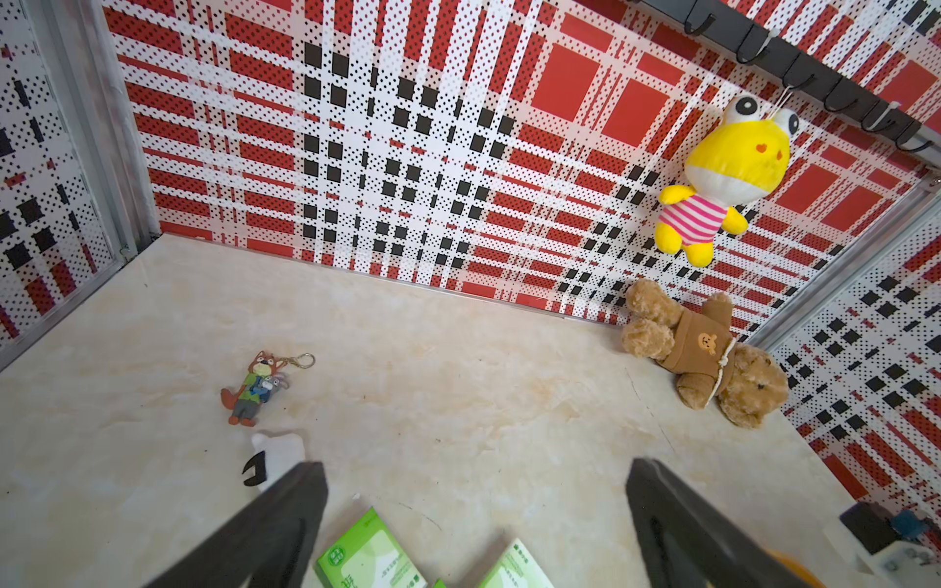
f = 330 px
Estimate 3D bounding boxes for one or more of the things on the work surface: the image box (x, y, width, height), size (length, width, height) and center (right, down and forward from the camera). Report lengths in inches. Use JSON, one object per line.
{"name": "fox keychain", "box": [221, 350, 95, 77], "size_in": [4.0, 1.9, 0.9], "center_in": [-8.8, 3.4, 14.4]}

